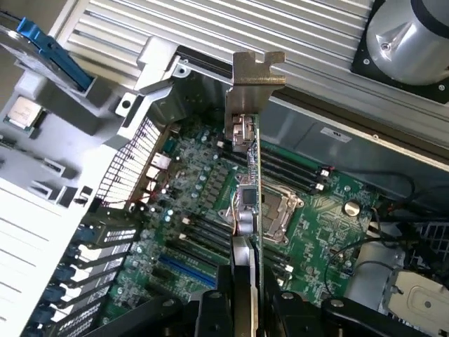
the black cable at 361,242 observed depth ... 32.6 cm
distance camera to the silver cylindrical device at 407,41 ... 37.8 cm
